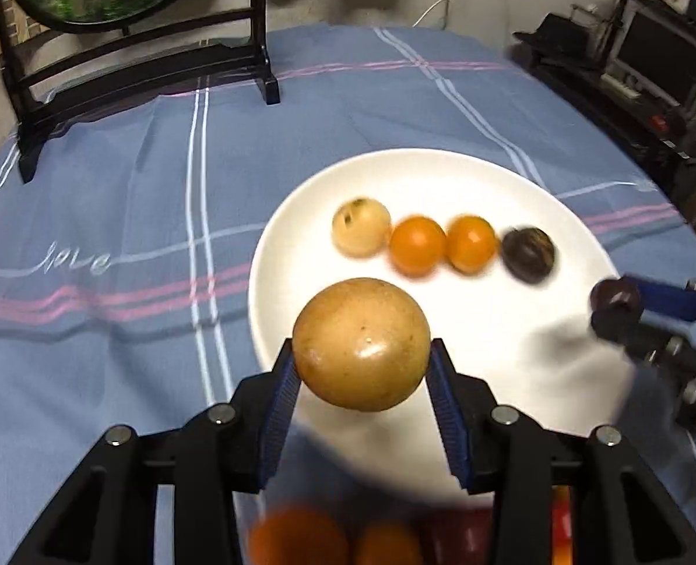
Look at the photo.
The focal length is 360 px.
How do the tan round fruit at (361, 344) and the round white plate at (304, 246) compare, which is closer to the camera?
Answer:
the tan round fruit
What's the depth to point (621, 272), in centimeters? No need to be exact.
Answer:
approximately 25 centimeters
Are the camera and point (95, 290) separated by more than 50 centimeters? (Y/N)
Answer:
N
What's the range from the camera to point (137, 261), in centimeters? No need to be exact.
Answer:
approximately 24 centimeters
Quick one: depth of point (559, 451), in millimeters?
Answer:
approximately 66 millimeters
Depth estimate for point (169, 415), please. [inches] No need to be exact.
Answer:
approximately 7 inches
